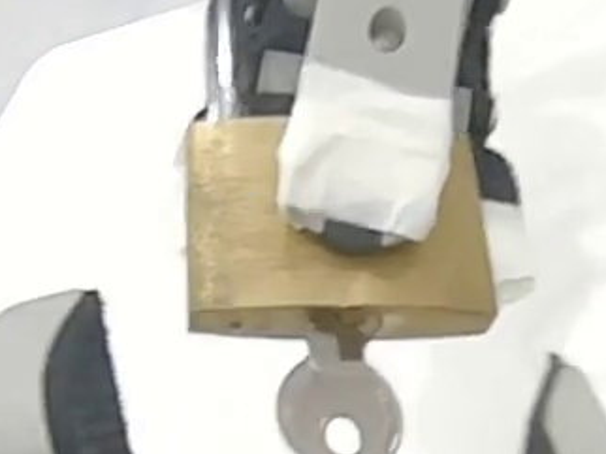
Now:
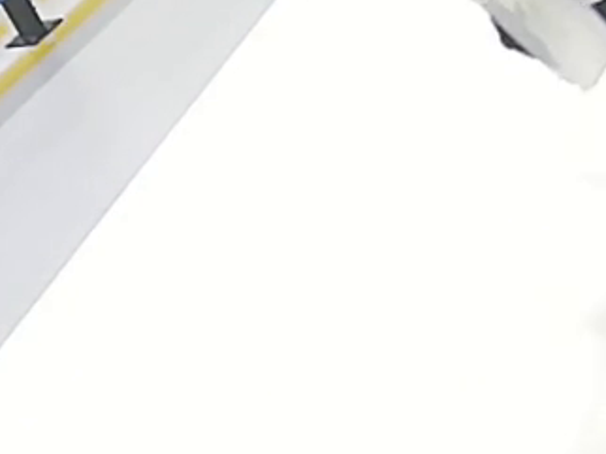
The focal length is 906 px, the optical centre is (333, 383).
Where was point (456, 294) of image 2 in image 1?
[215, 423]
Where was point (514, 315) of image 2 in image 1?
[276, 439]
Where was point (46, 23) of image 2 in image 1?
out of view
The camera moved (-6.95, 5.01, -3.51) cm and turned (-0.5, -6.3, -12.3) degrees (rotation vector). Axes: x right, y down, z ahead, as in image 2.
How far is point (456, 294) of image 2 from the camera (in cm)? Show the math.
Same point in image 1: (215, 423)
Lens distortion: small
With the camera's turn undone = (215, 423) rotated by (0.5, 6.3, 12.3) degrees = (310, 400)
Shift in x = 310 - 456 = -146 px
Pixels from centre = 310 - 333 = -23 px
Depth = (focal length × move right - pixels from centre × move ahead) / shift = (906 × (-6.95) - (-23) × (-3.51)) / (-146) = (-6296.7 - 80.73) / (-146) = -6377.43 / (-146) = 43.7 cm
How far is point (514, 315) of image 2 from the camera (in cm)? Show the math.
Same point in image 1: (276, 439)
Lens distortion: small
With the camera's turn undone = (276, 439) rotated by (0.5, 6.3, 12.3) degrees = (365, 428)
Shift in x = 365 - 514 = -149 px
Pixels from centre = 365 - 333 = 32 px
Depth = (focal length × move right - pixels from centre × move ahead) / shift = (906 × (-6.95) - 32 × (-3.51)) / (-149) = (-6296.7 - (-112.32)) / (-149) = -6184.38 / (-149) = 41.5 cm
